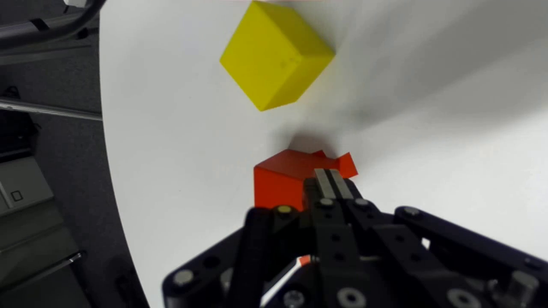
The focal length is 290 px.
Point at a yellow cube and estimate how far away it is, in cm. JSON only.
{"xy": [276, 57], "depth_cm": 18.1}
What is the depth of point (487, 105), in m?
0.169
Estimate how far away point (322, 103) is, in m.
0.227
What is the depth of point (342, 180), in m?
0.152
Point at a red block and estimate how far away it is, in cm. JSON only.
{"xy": [280, 173], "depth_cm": 20.7}
